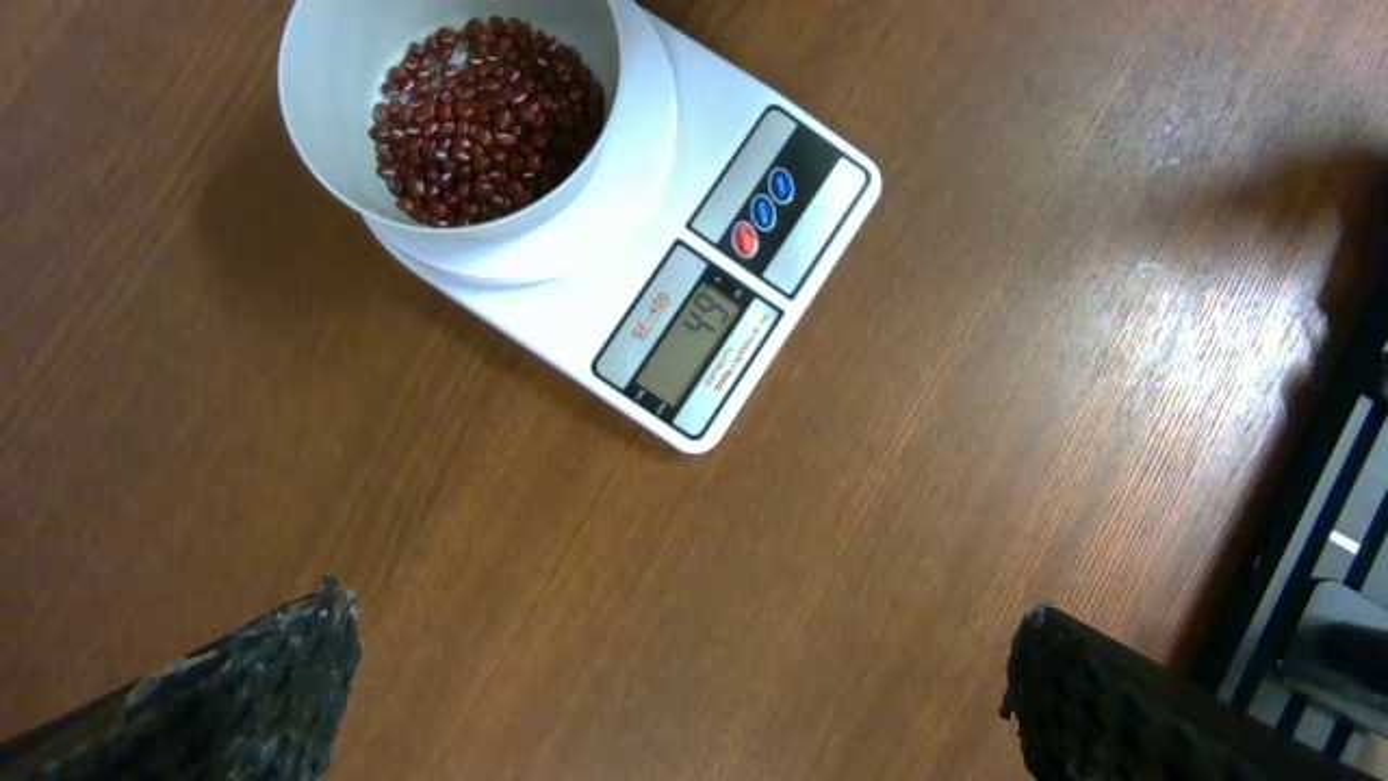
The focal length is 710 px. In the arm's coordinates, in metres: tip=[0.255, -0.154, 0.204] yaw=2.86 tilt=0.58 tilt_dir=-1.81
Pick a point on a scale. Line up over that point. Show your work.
Scale: at (653, 291)
Going straight down, the gripper lands at: (706, 531)
Offset right in the image ≈ -0.023 m
Offset up in the image ≈ 0.102 m
Image right, in the arm's axes = (cos(yaw), sin(yaw)) = (cos(2.86), sin(2.86)) = (-0.961, 0.278)
Image up, in the arm's axes = (-sin(yaw), cos(yaw)) = (-0.278, -0.961)
Move = offset right × image right + offset up × image up = -0.023 × (-0.961, 0.278) + 0.102 × (-0.278, -0.961) = (-0.006, -0.104) m
Target = tip + move = (0.255, -0.154) + (-0.006, -0.104) = (0.249, -0.258) m
Distance to move = √((-0.006)² + (-0.104)²) = 0.104 m
Lined up already (within 0.02 m)? 0.104 ≥ 0.02, so no
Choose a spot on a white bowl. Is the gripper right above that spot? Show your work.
White bowl: at (350, 35)
Going straight down, the gripper lands at: (706, 531)
Offset right in the image ≈ -0.134 m
Offset up in the image ≈ 0.187 m
Image right, in the arm's axes = (cos(yaw), sin(yaw)) = (cos(2.86), sin(2.86)) = (-0.961, 0.278)
Image up, in the arm's axes = (-sin(yaw), cos(yaw)) = (-0.278, -0.961)
Move = offset right × image right + offset up × image up = -0.134 × (-0.961, 0.278) + 0.187 × (-0.278, -0.961) = (0.077, -0.217) m
Target = tip + move = (0.255, -0.154) + (0.077, -0.217) = (0.332, -0.371) m
Distance to move = √(0.077² + (-0.217)²) = 0.230 m
Lined up (within 0.02 m)? 0.230 ≥ 0.02, so no
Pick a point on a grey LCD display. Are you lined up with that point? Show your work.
Grey LCD display: at (705, 317)
Going straight down, the gripper lands at: (706, 531)
Offset right in the image ≈ -0.001 m
Offset up in the image ≈ 0.091 m
Image right, in the arm's axes = (cos(yaw), sin(yaw)) = (cos(2.86), sin(2.86)) = (-0.961, 0.278)
Image up, in the arm's axes = (-sin(yaw), cos(yaw)) = (-0.278, -0.961)
Move = offset right × image right + offset up × image up = -0.001 × (-0.961, 0.278) + 0.091 × (-0.278, -0.961) = (-0.024, -0.088) m
Target = tip + move = (0.255, -0.154) + (-0.024, -0.088) = (0.231, -0.242) m
Distance to move = √((-0.024)² + (-0.088)²) = 0.091 m
Lined up (within 0.02 m)? 0.091 ≥ 0.02, so no
